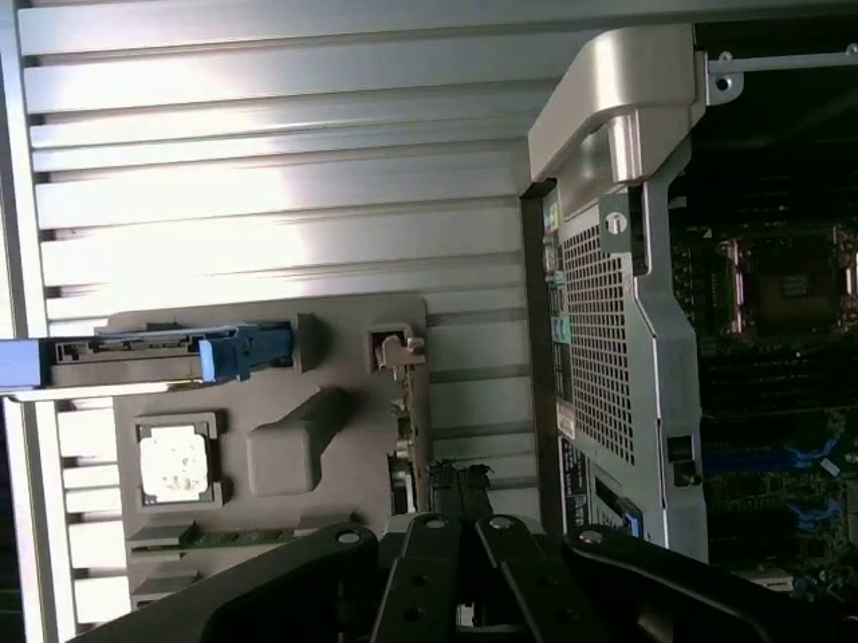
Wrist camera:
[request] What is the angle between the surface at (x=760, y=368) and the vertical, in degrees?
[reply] 89
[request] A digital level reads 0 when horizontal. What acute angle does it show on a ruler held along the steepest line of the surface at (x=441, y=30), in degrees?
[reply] 0
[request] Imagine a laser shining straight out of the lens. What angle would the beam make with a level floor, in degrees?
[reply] 89
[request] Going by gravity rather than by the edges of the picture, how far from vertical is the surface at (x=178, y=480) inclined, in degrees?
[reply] 86
